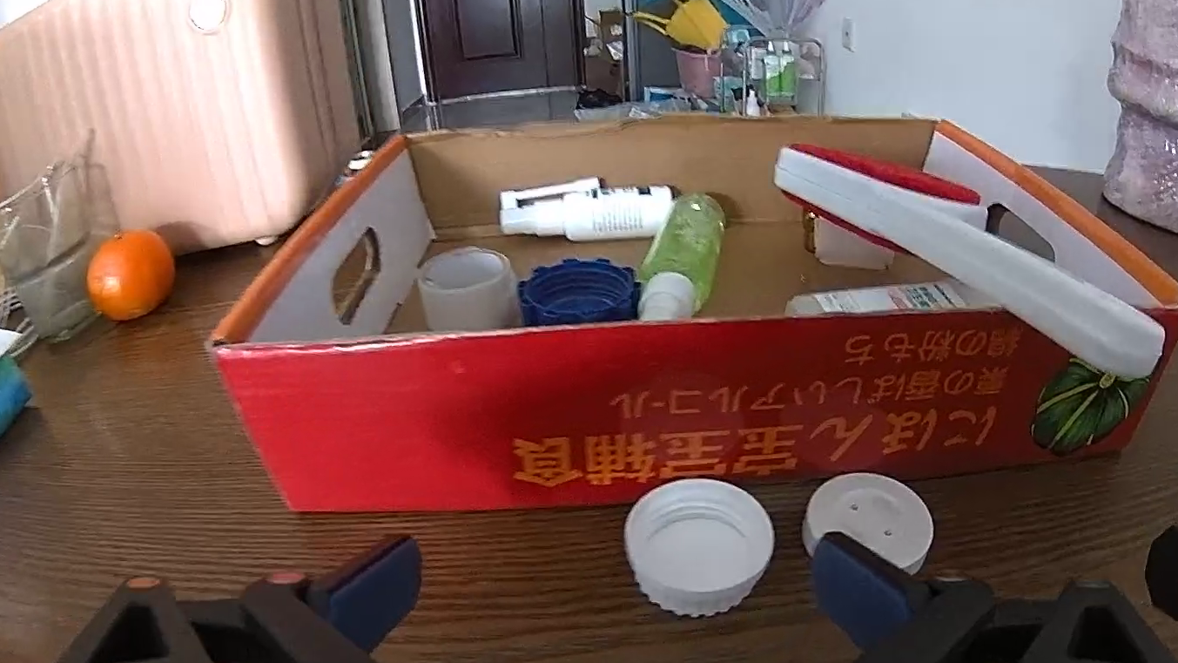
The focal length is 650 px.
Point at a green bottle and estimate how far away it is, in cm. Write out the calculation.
Position in the image: (682, 264)
Endpoints: (648, 252), (717, 266)
Size in the image = √((717 − 648)² + (266 − 252)²) = 70 px
Real size ≈ 3.2 cm
Distance = focal length × real size ÷ size in the image = 650 × 3.2 ÷ 70 = 29.7 cm
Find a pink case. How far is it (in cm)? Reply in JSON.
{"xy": [198, 56], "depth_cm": 31.2}
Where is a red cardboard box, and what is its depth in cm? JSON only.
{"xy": [362, 409], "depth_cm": 17.6}
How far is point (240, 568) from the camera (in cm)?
18.9
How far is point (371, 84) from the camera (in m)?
3.37
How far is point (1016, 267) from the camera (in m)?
0.15
